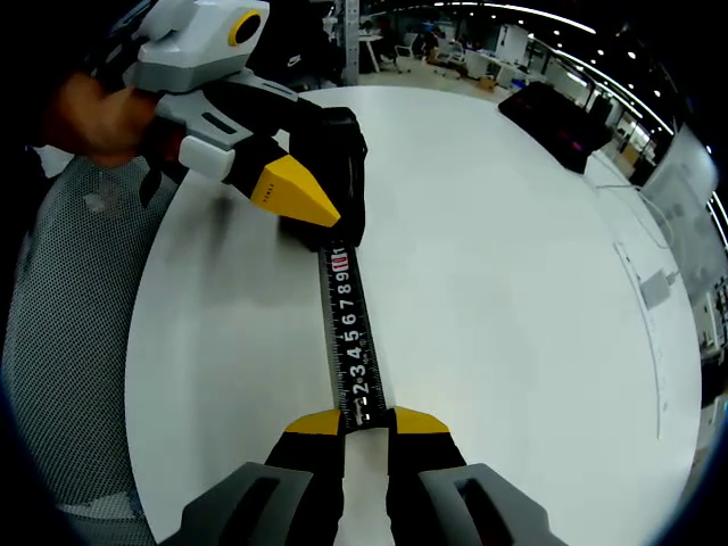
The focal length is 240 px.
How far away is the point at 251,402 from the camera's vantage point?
124mm

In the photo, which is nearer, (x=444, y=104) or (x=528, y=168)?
(x=528, y=168)

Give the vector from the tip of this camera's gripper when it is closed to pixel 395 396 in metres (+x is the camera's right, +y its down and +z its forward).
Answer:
(0.012, -0.001, 0.003)

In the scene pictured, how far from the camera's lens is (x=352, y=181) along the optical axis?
0.463ft

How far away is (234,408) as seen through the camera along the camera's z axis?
12.1 centimetres

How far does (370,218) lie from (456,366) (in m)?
0.129

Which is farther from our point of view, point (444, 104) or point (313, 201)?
point (444, 104)

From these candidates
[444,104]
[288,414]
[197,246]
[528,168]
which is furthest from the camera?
[444,104]

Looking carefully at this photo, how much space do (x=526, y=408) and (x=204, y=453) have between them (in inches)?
8.47

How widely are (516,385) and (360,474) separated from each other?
0.367 feet

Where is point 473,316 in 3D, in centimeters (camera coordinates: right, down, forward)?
(7.1, 1.8, 14.9)

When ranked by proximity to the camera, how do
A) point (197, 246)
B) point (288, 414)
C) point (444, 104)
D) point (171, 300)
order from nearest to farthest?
point (288, 414), point (171, 300), point (197, 246), point (444, 104)

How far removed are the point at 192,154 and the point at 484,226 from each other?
0.712 ft

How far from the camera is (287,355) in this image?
138 millimetres

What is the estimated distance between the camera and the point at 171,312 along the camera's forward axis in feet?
0.486

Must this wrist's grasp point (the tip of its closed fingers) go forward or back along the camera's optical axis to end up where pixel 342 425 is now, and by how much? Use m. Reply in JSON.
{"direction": "back", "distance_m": 0.033}

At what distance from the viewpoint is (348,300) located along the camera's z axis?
13.5cm

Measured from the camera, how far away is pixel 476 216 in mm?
187

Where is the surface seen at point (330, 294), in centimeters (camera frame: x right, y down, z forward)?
(-2.1, 0.2, 14.0)

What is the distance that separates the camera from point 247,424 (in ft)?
0.386

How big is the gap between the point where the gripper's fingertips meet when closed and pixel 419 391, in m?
0.026

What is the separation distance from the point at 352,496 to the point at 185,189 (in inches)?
13.97

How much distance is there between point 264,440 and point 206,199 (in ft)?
0.794

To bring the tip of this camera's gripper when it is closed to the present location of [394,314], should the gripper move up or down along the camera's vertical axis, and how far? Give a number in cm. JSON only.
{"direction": "up", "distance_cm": 4.6}

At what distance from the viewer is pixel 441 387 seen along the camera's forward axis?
0.424 ft

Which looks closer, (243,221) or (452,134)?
(243,221)

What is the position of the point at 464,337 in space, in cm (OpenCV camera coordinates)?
(6.2, 3.0, 14.3)
